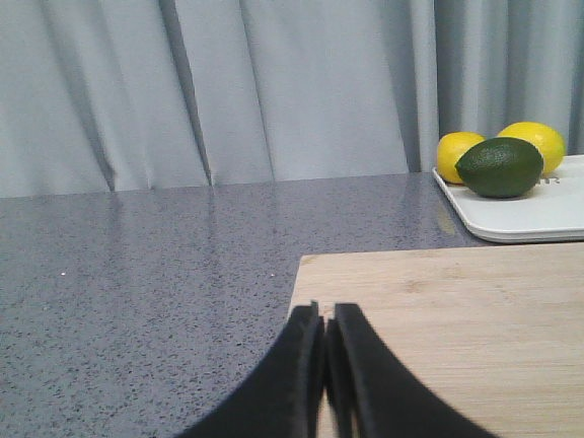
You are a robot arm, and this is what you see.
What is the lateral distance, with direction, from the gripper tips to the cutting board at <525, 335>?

right by 107 millimeters

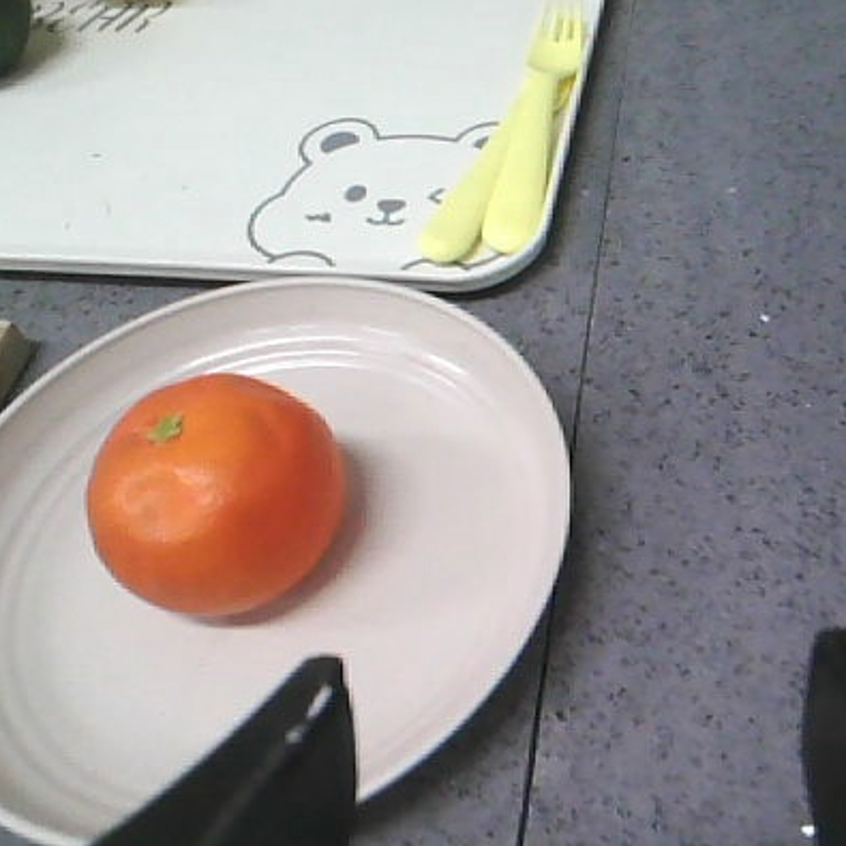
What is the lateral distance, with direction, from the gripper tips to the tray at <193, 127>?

left by 174 millimeters

